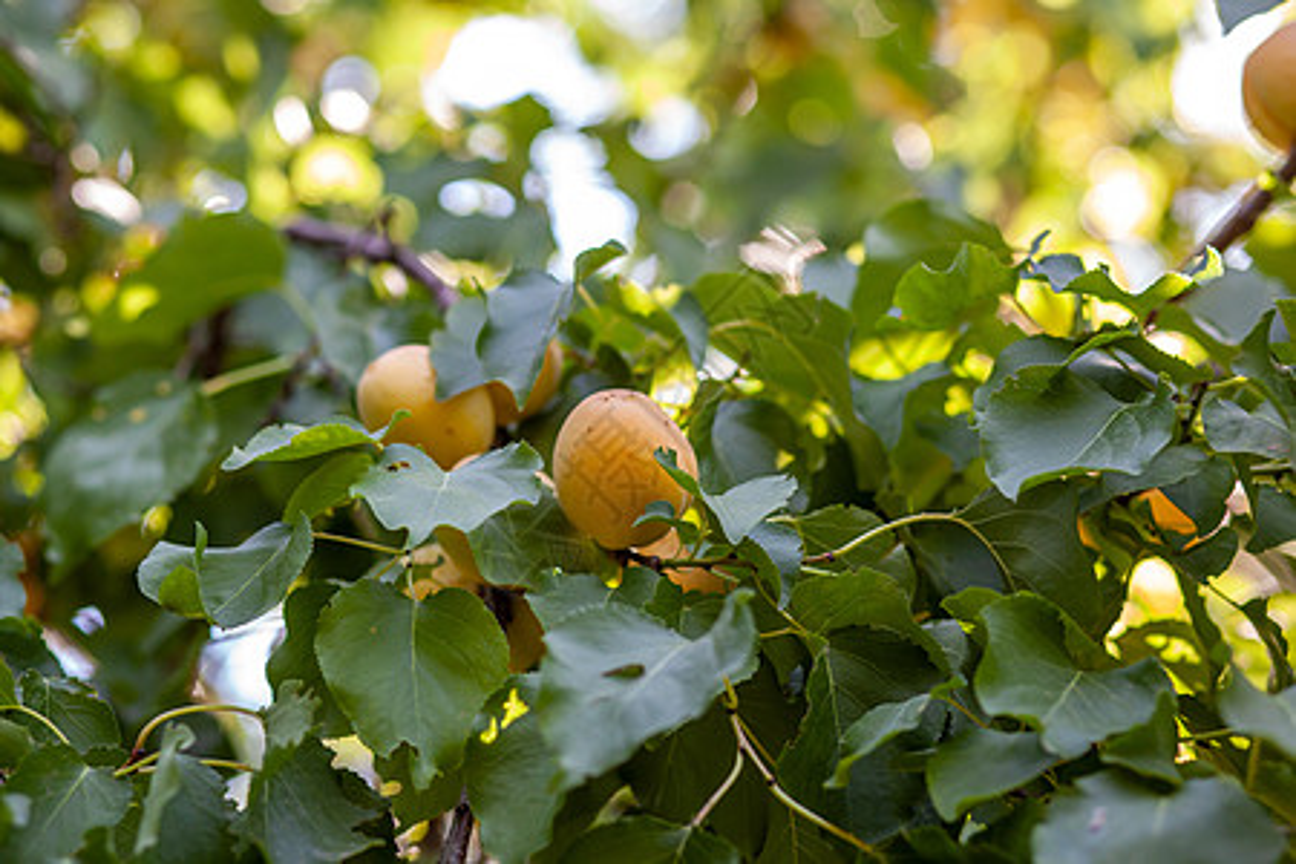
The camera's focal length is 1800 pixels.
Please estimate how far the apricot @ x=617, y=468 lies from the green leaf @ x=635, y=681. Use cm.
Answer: About 9.7 cm, straight-line.
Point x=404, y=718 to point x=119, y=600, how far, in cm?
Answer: ~31.3 cm
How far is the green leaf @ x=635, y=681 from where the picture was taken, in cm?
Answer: Maybe 41.6 cm.
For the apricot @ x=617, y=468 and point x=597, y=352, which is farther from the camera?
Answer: Point x=597, y=352, I'd say.
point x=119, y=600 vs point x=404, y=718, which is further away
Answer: Point x=119, y=600 is the farther one.
